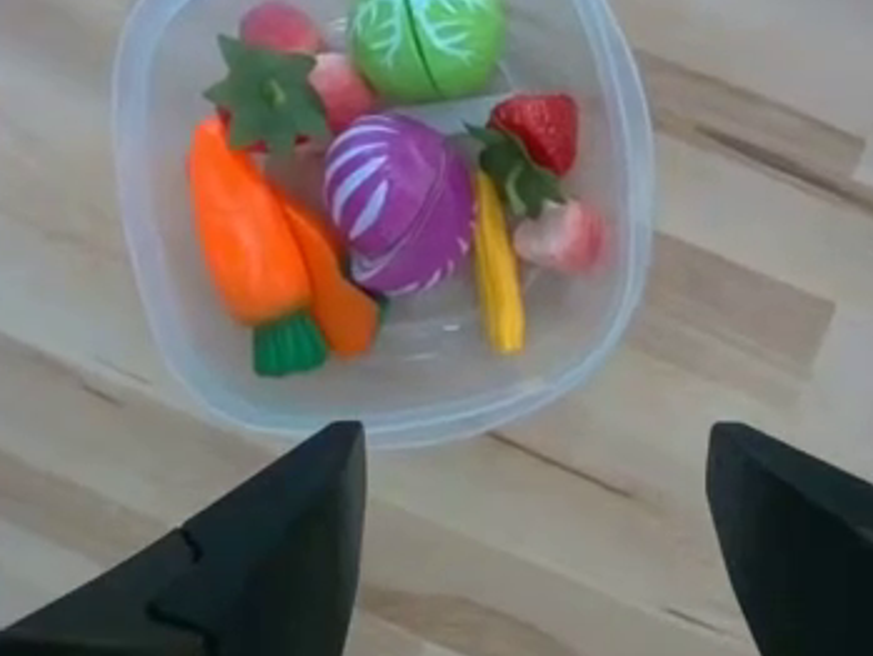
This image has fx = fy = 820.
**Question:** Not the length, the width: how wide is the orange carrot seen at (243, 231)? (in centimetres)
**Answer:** Probably around 3.0 centimetres.

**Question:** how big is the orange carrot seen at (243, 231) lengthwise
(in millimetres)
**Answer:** close to 89 millimetres

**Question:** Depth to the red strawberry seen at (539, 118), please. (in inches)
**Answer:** The red strawberry seen at (539, 118) sits about 10.5 inches away.

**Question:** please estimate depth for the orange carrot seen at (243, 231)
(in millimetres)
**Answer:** Close to 267 millimetres.

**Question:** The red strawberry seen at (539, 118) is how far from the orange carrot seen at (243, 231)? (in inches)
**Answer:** Roughly 4.1 inches in a straight line.

